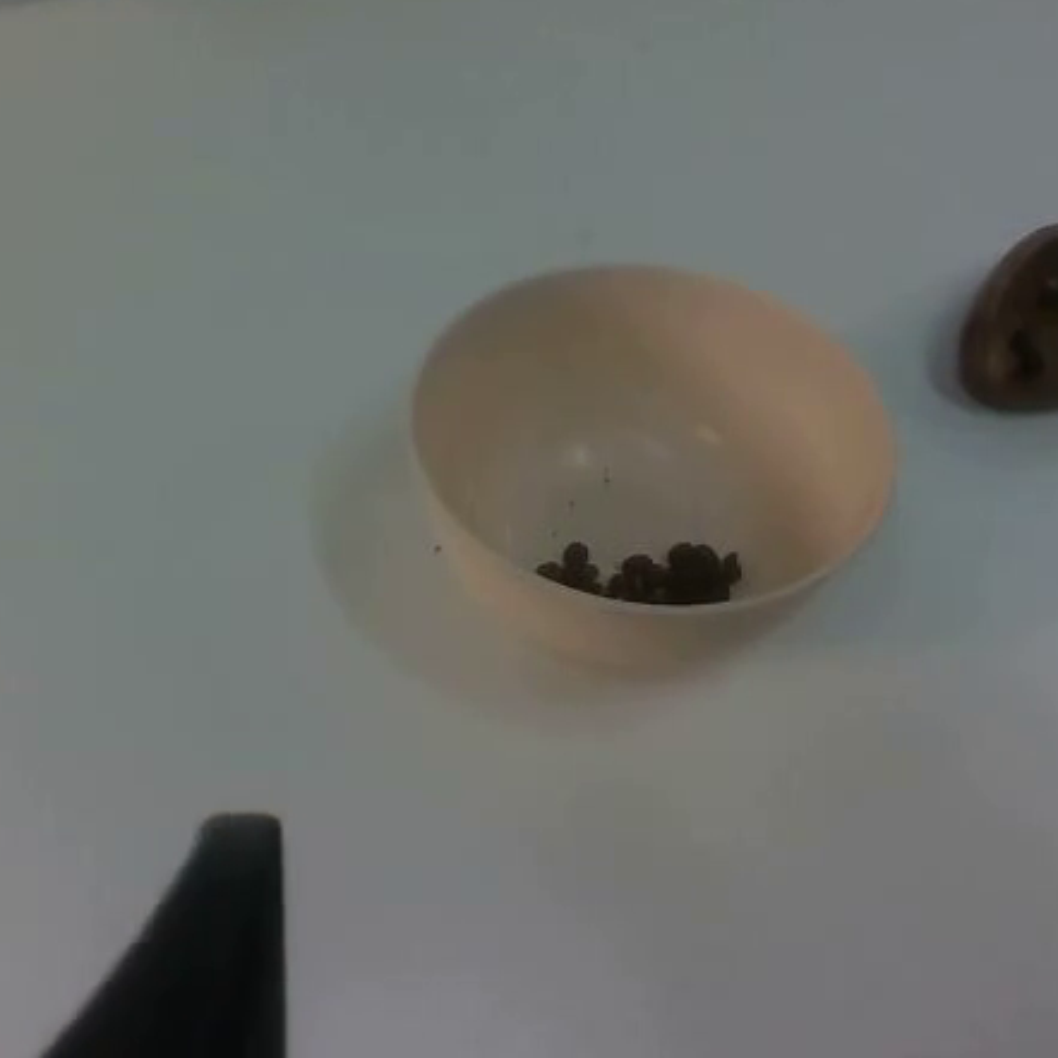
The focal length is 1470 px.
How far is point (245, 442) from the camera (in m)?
0.539
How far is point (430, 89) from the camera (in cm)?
68.3
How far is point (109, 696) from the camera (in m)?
0.468
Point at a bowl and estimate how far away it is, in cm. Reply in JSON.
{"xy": [624, 411], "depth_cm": 51.6}
